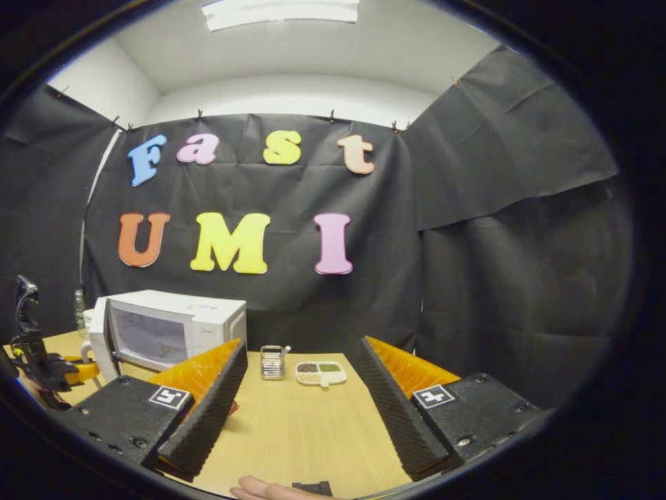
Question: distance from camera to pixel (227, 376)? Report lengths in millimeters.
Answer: 89

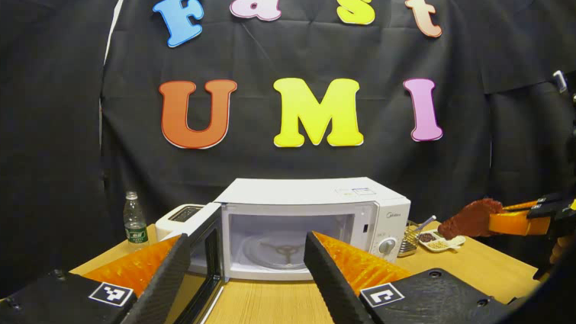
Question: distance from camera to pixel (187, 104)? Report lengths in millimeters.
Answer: 830

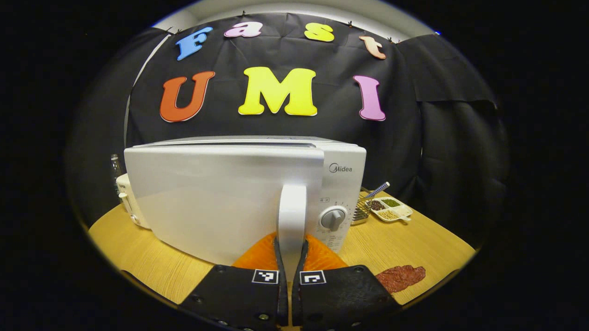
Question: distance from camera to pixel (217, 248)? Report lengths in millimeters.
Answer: 152

